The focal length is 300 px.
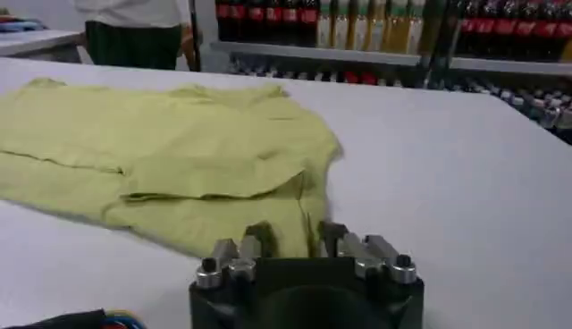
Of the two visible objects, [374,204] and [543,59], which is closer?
[374,204]

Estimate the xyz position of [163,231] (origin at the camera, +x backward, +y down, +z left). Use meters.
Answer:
(-0.226, 0.047, 0.097)

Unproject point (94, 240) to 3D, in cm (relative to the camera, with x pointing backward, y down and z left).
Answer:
(-22.3, 5.3, 14.9)

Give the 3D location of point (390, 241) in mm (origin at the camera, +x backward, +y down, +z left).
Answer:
(-233, 57, -79)

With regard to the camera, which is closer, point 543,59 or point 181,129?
point 181,129

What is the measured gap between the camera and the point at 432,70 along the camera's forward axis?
1.131m

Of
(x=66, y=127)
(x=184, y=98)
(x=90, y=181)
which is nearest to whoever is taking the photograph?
(x=90, y=181)

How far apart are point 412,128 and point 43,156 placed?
1.495 ft

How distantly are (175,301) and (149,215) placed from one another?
0.086 metres

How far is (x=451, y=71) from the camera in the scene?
4.478 feet

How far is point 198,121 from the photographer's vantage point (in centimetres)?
41.0

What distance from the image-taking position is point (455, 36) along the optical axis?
1065 mm

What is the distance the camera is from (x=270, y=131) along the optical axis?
0.389 meters

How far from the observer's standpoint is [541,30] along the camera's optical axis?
1.102m

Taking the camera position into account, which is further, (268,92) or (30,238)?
(268,92)

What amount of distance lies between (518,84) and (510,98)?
7.28 inches

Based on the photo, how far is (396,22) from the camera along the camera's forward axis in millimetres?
1164

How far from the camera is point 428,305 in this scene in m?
0.187

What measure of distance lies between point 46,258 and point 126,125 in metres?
0.225

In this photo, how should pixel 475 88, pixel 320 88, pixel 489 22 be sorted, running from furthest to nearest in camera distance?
pixel 475 88 → pixel 489 22 → pixel 320 88

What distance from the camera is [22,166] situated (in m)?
0.301

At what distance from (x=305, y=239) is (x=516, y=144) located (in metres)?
0.343

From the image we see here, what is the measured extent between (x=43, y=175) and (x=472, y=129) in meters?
0.530
